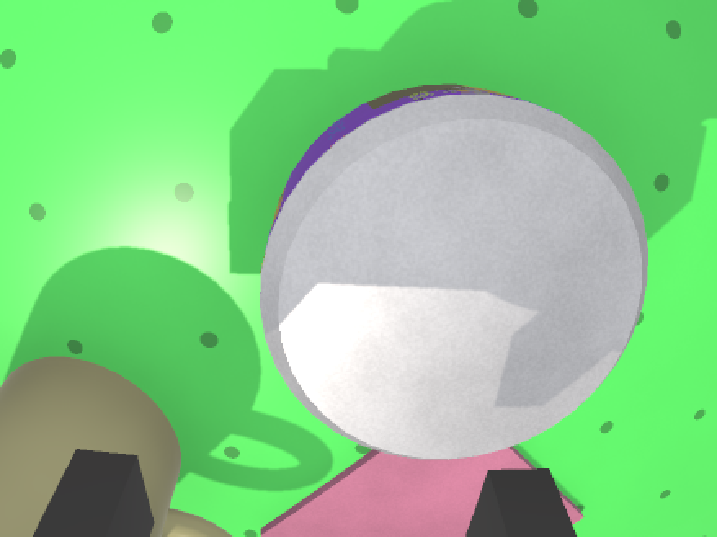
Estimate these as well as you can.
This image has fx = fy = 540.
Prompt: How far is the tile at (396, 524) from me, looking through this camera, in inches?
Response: Approximately 6.8 inches.

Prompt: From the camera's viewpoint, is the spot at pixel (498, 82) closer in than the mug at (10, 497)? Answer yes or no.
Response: No.

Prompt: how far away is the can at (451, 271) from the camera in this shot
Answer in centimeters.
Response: About 10.1 centimeters from the camera.

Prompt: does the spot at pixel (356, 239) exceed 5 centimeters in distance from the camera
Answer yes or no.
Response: Yes.

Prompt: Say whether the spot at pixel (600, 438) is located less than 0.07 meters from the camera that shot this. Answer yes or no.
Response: No.

